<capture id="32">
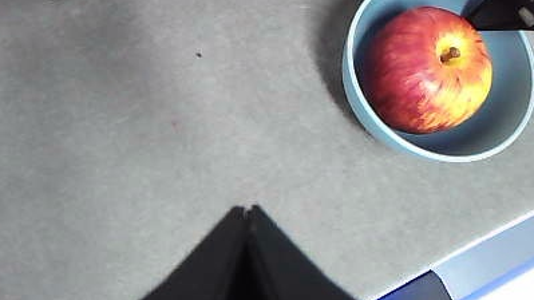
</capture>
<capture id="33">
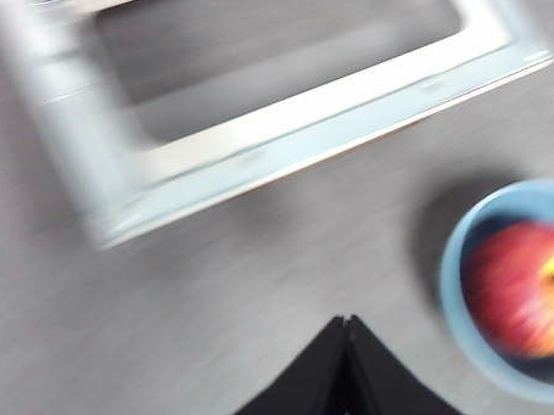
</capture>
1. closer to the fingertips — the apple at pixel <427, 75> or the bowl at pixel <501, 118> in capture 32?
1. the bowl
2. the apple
2
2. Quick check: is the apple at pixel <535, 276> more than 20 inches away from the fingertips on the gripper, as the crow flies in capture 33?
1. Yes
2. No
2
